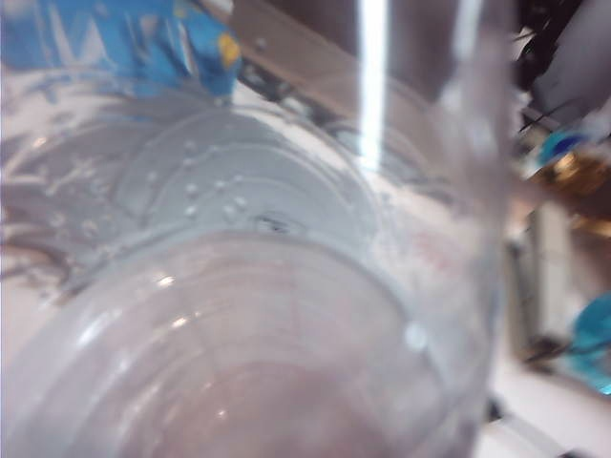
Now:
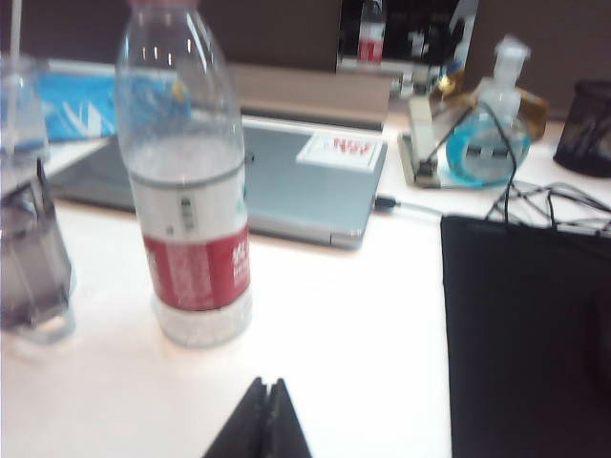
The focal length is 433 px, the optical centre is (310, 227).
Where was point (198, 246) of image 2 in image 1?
out of view
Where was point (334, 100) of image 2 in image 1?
[426, 140]
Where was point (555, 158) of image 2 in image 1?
out of view
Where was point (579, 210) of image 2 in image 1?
out of view
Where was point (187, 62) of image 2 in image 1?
out of view
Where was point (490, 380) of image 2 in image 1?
out of view
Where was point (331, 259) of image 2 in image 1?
out of view
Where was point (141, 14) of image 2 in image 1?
out of view
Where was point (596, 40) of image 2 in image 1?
out of view
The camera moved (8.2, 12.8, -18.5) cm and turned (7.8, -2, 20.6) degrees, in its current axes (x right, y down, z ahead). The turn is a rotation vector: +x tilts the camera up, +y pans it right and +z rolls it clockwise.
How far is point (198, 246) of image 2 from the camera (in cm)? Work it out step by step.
In image 1: out of view, so can't triangulate
Depth by eye ≈ 23.9 cm
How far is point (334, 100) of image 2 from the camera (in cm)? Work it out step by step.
In image 1: (426, 140)
Lens distortion: small
Corrected for the turn = (426, 140) rotated by (-7.8, 2, -20.6) degrees = (412, 161)
Parallax in x = 412 - 334 = 78 px
Pixels from centre = 412 - 310 = 102 px
Depth = (focal length * move right - pixels from centre * move ahead) / parallax = (433 * 8.2 - 102 * (-18.5)) / 78 = (3550.6 - (-1887)) / 78 = 5437.6 / 78 = 69.7 cm
